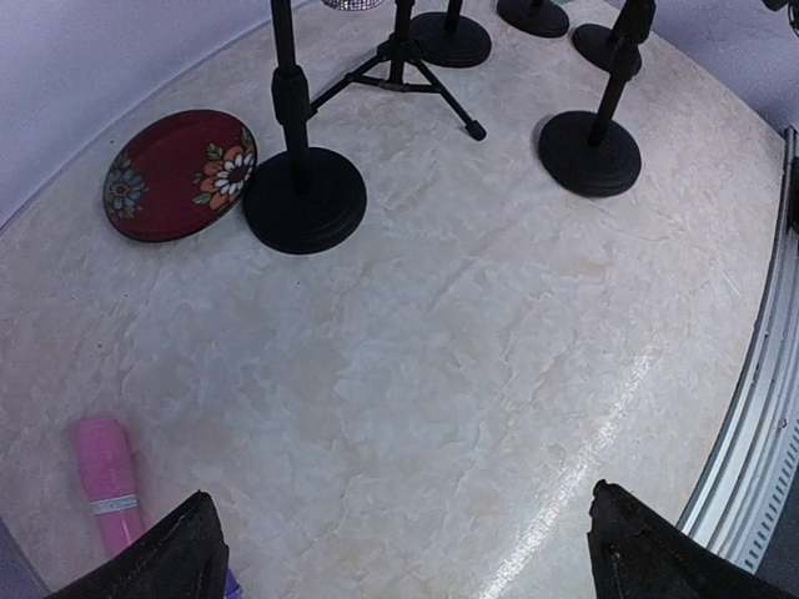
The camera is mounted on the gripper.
Which way does the pink microphone travel if it's shoved outward, away from the photo's middle, right or left?
(A) right
(B) left
Answer: (B)
To bring the pink microphone to the middle of the view, should the image content be dragged left or right?
(A) left
(B) right
Answer: (B)
For the red flowered plate at pixel (x=179, y=175) to be kept by the crop, which half of the frame should be trimmed off, left or right?
(A) left
(B) right
Answer: (B)
